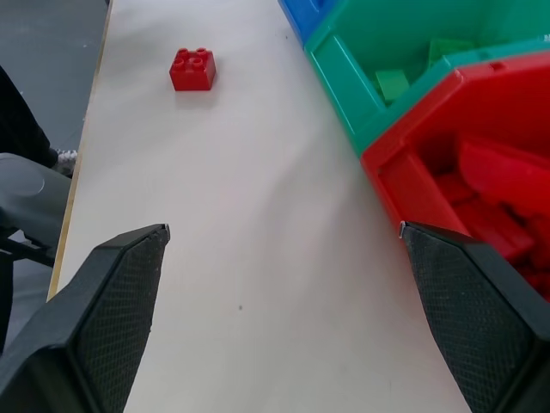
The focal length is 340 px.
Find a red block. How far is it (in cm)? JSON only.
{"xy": [193, 68], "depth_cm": 27.7}
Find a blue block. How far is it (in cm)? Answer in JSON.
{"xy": [304, 13], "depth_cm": 27.7}
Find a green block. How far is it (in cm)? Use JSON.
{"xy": [392, 81], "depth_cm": 22.9}
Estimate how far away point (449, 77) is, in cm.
16.1
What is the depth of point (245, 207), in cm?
21.8
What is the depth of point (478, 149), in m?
0.156
